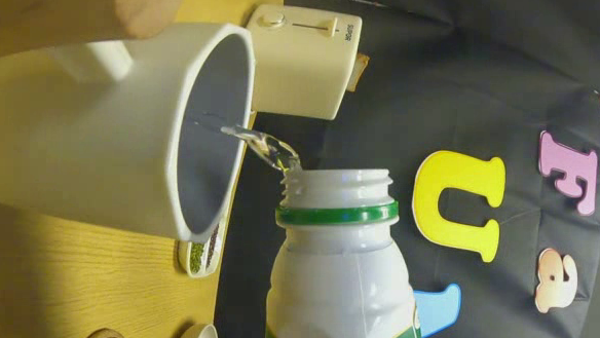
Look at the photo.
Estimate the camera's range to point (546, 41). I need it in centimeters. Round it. 97
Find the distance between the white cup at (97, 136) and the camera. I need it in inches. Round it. 4
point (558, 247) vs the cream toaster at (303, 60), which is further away point (558, 247)
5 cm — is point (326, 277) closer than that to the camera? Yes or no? no
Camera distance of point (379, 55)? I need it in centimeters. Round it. 104
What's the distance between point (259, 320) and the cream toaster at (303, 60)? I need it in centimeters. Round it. 67
